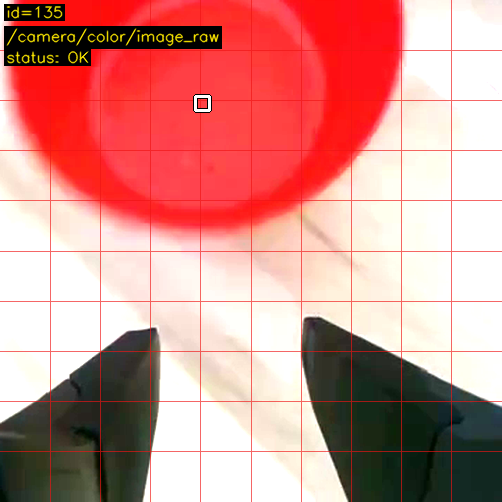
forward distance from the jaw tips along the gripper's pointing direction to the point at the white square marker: 93 mm
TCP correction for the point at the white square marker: left by 3 mm, then up by 51 mm
